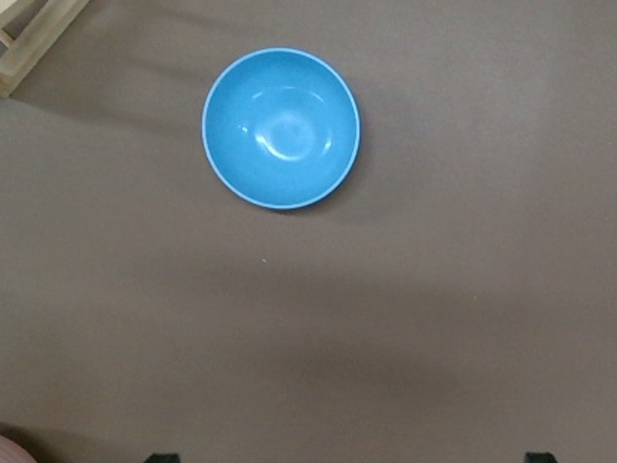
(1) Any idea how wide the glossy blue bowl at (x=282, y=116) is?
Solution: Measured across, the glossy blue bowl at (x=282, y=116) comes to 13.5 centimetres.
